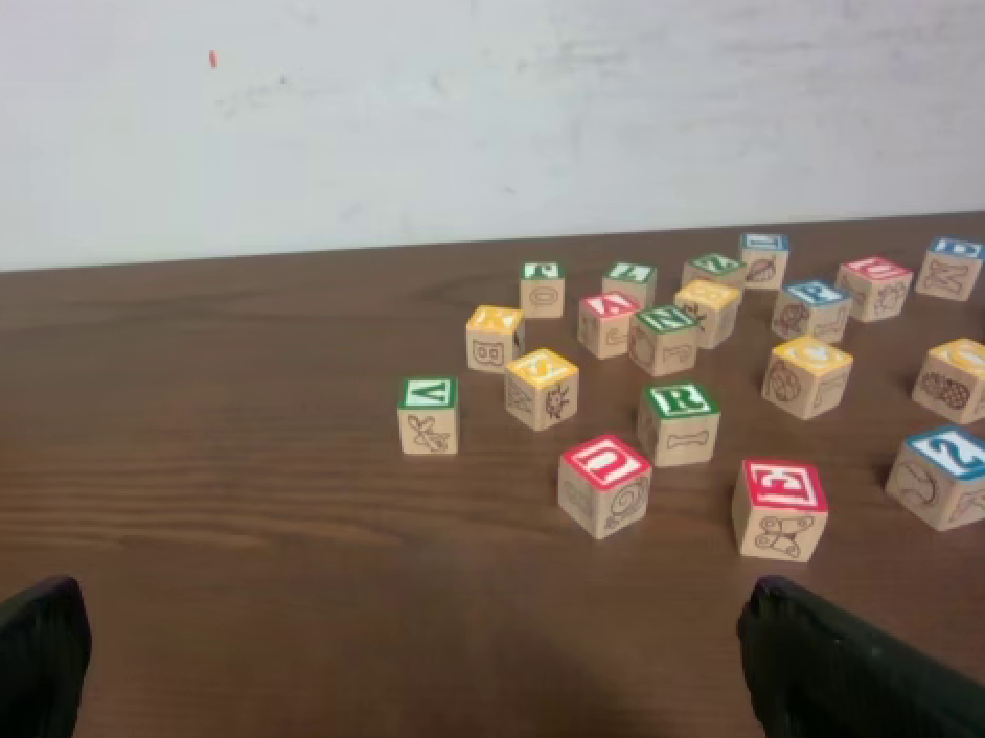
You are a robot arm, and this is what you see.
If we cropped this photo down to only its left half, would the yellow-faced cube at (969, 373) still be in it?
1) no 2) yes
1
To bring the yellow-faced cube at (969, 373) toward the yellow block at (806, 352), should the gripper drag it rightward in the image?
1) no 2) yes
1
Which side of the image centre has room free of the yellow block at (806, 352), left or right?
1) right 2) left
2
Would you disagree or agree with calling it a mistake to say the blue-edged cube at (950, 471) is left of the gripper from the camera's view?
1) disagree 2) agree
2
